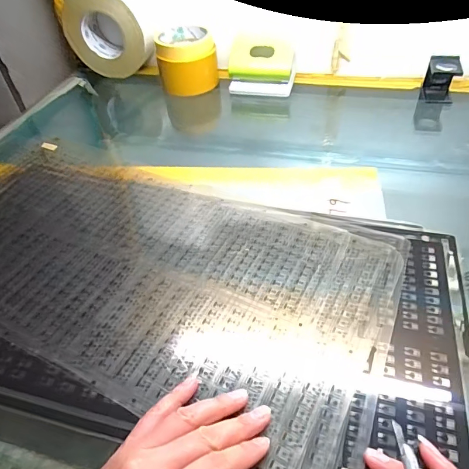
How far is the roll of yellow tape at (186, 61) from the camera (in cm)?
63.8
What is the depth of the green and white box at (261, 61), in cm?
60.7
